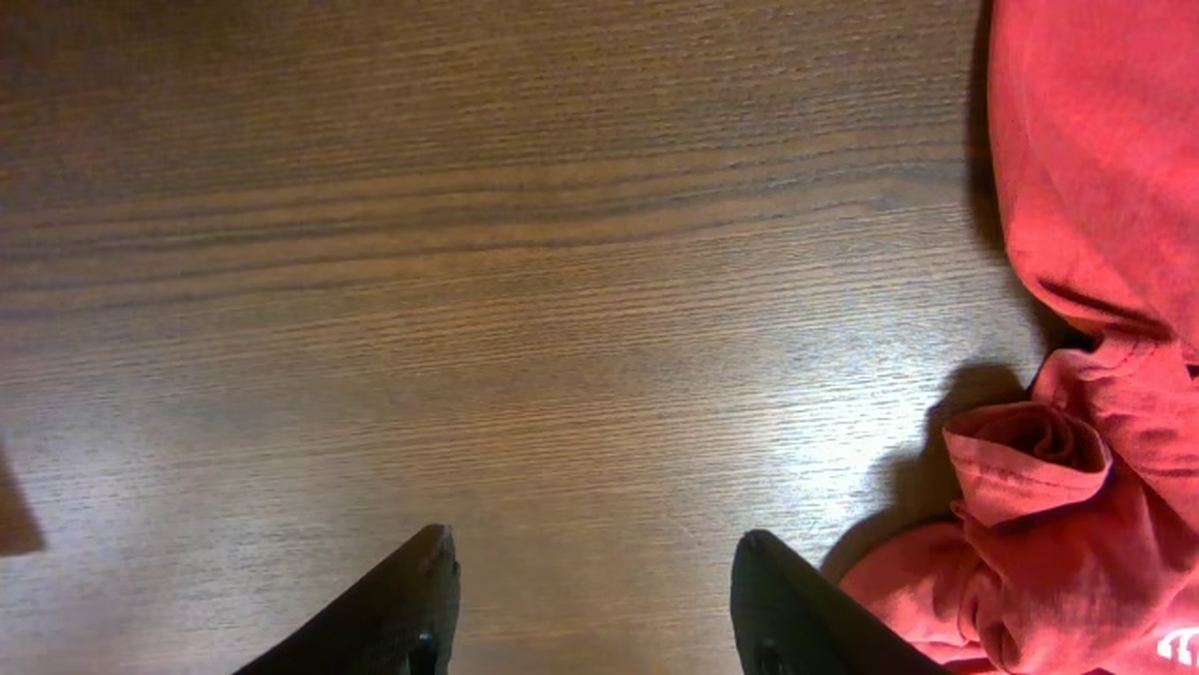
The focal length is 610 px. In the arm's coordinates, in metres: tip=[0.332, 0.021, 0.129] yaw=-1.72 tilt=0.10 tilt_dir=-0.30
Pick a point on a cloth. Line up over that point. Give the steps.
Cloth: at (1038, 587)
Spot straight below the gripper: (590, 309)
Gap right in the picture ≈ 0.158 m
Gap up in the picture ≈ -0.089 m
Picture right, in the arm's axes = (cos(yaw), sin(yaw)) = (cos(-1.72), sin(-1.72)) = (-0.149, -0.989)
Picture up, in the arm's axes = (-sin(yaw), cos(yaw)) = (0.989, -0.149)
Move = gap right * picture right + gap up * picture up = 0.158 * (-0.149, -0.989) + (-0.089) * (0.989, -0.149) = (-0.112, -0.143) m
New position = tip + move = (0.332, 0.021) + (-0.112, -0.143) = (0.220, -0.122) m
Length of the move = sqrt((-0.112)^2 + (-0.143)^2) = 0.182 m
Already lined up (within 0.02 m)? 0.182 >= 0.02, so no
